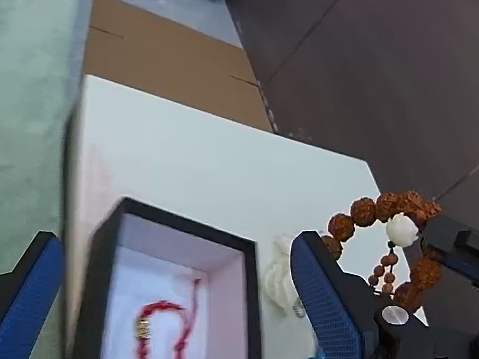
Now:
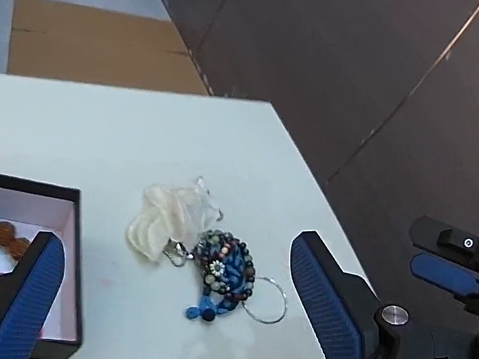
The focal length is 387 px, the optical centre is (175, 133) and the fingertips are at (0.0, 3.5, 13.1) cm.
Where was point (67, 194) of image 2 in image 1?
[237, 243]
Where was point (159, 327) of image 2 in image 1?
out of view
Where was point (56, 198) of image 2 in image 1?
[226, 245]
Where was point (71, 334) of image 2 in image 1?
out of view
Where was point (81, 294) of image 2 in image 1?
[259, 352]
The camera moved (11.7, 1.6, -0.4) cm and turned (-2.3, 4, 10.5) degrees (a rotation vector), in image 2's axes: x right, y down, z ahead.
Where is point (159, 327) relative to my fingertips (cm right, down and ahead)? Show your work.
In image 1: out of view, so can't triangulate
Depth ≈ 27.8 cm
Right of the camera ≈ -1.2 cm
Down from the camera ≈ 15.3 cm
Offset = (right, down, depth) - fingertips = (-1.2, 15.3, 27.8) - (0.0, 3.5, 13.1) = (-1.2, 11.8, 14.7) cm
Between the fingers? no
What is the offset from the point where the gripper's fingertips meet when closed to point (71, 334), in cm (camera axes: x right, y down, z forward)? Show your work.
In image 1: out of view, so can't triangulate
Depth ≈ 21.0 cm
Right of the camera ≈ -6.4 cm
Down from the camera ≈ 12.4 cm
Offset = (right, down, depth) - fingertips = (-6.4, 12.4, 21.0) - (0.0, 3.5, 13.1) = (-6.4, 8.9, 7.9) cm
Between the fingers? no
